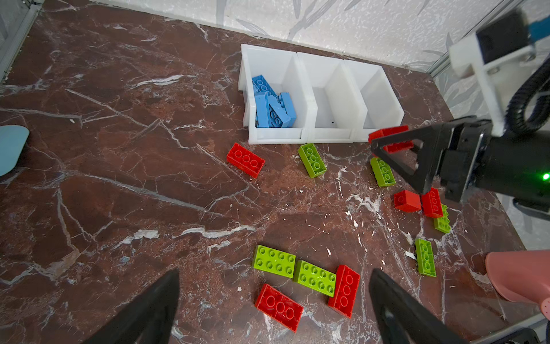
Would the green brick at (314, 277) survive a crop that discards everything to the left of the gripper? yes
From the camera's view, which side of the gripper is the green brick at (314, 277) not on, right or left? left
